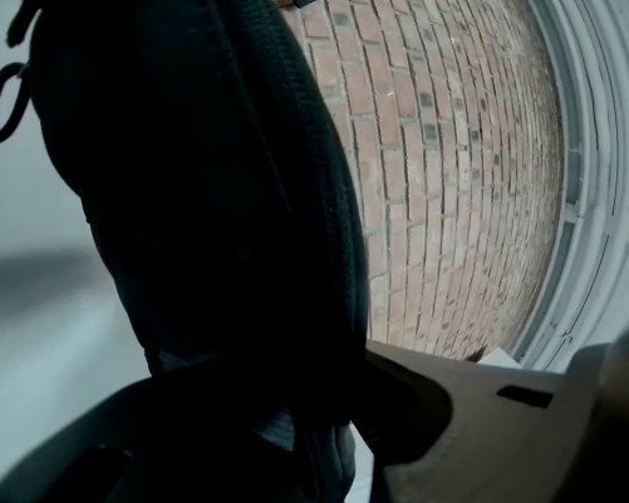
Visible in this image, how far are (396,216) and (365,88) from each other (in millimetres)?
292

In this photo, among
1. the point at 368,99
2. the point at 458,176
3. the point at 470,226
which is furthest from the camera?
the point at 470,226

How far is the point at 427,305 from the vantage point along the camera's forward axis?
55.7 centimetres

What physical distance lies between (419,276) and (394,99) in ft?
1.512

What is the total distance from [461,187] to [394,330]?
47.6cm

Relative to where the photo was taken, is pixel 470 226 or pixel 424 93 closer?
pixel 424 93

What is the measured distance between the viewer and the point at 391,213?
42.0cm

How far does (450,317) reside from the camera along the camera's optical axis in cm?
61.6

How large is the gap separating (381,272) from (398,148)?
30.3 centimetres

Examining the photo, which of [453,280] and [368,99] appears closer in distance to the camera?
[368,99]

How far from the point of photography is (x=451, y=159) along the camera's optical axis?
400 mm

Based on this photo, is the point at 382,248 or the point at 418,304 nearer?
the point at 382,248

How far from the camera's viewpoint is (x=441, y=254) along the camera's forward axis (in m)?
0.494

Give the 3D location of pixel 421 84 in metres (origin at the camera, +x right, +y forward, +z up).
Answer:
(0.251, 0.321, 0.392)

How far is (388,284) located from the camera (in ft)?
1.609

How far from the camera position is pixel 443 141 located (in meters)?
0.379

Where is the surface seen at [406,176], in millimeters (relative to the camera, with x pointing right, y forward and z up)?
(212, 396, 174)

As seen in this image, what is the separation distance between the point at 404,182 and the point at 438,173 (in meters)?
0.110

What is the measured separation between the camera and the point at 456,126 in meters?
0.370

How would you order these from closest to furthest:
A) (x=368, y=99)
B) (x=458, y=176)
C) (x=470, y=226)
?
(x=368, y=99) → (x=458, y=176) → (x=470, y=226)

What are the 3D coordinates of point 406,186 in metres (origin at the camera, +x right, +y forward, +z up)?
(0.214, 0.403, 0.152)

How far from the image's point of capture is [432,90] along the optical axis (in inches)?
12.97

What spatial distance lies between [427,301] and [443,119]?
52.9 centimetres
